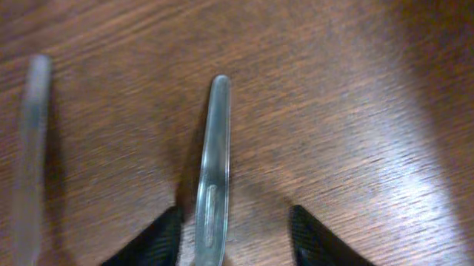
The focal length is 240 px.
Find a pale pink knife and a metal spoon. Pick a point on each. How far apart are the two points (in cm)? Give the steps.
Pale pink knife: pixel (29, 148), depth ≈ 9.8 cm
Metal spoon: pixel (215, 156), depth ≈ 9.4 cm
Difference across the image ≈ 7.7 cm
Depth difference = 9.8 − 9.4 = 0.4 cm
Total distance = √(difference across the image² + depth difference²) = √(7.7² + 0.4²) = 7.7 cm
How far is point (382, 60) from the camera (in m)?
0.086
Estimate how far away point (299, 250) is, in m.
0.083
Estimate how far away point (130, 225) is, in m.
0.103
